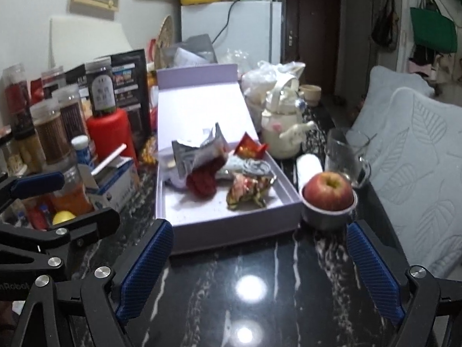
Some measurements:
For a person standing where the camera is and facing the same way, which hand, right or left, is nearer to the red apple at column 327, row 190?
right
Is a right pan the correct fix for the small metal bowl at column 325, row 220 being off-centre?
yes
